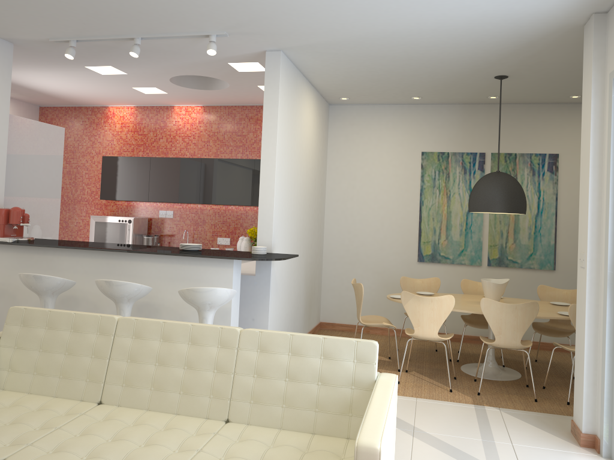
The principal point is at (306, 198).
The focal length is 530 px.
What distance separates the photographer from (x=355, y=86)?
21.3 feet

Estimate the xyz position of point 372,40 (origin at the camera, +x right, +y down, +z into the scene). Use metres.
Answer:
(0.59, -1.43, 4.79)

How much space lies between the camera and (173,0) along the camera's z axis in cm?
408

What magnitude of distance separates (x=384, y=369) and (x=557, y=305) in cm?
206

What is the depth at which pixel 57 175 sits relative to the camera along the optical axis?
20.7ft

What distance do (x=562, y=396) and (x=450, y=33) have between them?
3.50m

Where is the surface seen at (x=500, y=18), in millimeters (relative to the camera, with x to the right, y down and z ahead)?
(1515, -1410, 4158)

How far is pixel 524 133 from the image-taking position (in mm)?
6976

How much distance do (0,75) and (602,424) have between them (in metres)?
6.00

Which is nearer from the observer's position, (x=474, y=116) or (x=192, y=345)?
(x=192, y=345)

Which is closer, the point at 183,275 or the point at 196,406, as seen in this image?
the point at 196,406

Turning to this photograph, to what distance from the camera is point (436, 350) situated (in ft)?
21.3

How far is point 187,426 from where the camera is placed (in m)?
2.80

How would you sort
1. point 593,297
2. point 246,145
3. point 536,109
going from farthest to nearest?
point 246,145, point 536,109, point 593,297

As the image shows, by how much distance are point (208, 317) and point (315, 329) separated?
3240mm

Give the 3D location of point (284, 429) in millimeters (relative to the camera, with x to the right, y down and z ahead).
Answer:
(-119, 1220, 2800)

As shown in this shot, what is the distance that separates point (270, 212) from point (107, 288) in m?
1.65

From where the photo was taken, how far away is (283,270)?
553 cm

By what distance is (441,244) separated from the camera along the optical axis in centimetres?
714

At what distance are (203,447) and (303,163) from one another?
157 inches

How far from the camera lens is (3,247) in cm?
508

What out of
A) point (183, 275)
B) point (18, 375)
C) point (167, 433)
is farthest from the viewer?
point (183, 275)

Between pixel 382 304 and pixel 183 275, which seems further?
pixel 382 304
